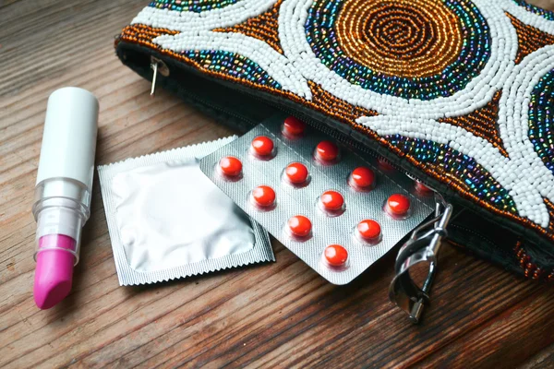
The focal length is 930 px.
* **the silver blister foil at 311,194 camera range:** 33 centimeters
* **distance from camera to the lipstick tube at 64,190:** 33 centimeters
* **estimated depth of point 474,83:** 33 centimeters
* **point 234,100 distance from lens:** 36 centimeters
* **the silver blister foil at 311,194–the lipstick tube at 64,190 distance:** 9 centimeters
